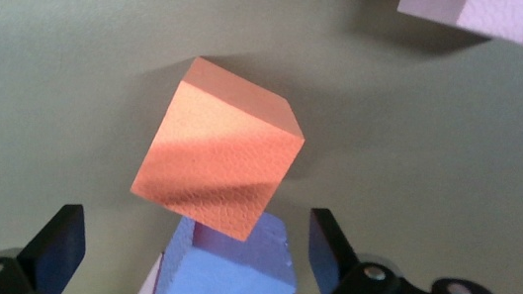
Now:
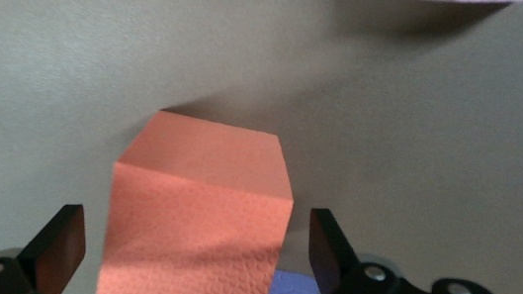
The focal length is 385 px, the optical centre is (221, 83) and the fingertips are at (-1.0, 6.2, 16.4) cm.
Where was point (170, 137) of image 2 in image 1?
[213, 76]
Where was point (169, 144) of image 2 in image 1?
[213, 81]
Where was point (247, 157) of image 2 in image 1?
[269, 106]
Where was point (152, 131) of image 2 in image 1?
[199, 68]
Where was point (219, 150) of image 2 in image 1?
[249, 96]
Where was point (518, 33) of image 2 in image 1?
[486, 64]
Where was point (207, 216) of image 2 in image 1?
[238, 138]
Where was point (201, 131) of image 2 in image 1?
[233, 79]
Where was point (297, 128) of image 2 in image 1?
[303, 97]
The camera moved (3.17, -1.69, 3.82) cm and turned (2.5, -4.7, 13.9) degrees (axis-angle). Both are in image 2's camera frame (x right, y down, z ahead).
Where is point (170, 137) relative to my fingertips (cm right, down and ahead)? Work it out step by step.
In image 1: (213, 76)
Lens distortion: small
Without the rotation = (213, 76) rotated by (-2.5, 4.7, -13.9) degrees = (245, 91)
Parallax in x = 245 - 170 = 75 px
Pixels from centre = 245 - 221 = 24 px
Depth = (focal length * move right - pixels from centre * move ahead) / parallax = (385 * 3.17 - 24 * 3.82) / 75 = (1220.45 - 91.68) / 75 = 1128.77 / 75 = 15.1 cm
Right of the camera = (x - centre x) * depth / focal length = (170 - 221) * 15.1 / 385 = -2.0 cm
Down from the camera = (y - centre y) * depth / focal length = (137 - 83) * 15.1 / 385 = 2.1 cm
Offset = (right, down, depth) - fingertips = (-2.0, 2.1, 15.1) - (-1.0, 6.2, 16.4) = (-1.0, -4.1, -1.3) cm
Between the fingers? no
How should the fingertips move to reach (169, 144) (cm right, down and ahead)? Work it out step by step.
In image 1: (213, 81)
Lens distortion: small
Without the rotation = (213, 81) rotated by (-2.5, 4.7, -13.9) degrees = (246, 96)
Parallax in x = 246 - 169 = 77 px
Pixels from centre = 246 - 221 = 25 px
Depth = (focal length * move right - pixels from centre * move ahead) / parallax = (385 * 3.17 - 25 * 3.82) / 77 = (1220.45 - 95.5) / 77 = 1124.95 / 77 = 14.6 cm
Right of the camera = (x - centre x) * depth / focal length = (169 - 221) * 14.6 / 385 = -2.0 cm
Down from the camera = (y - centre y) * depth / focal length = (144 - 83) * 14.6 / 385 = 2.3 cm
Offset = (right, down, depth) - fingertips = (-2.0, 2.3, 14.6) - (-1.0, 6.2, 16.4) = (-1.0, -3.9, -1.8) cm
Between the fingers? no
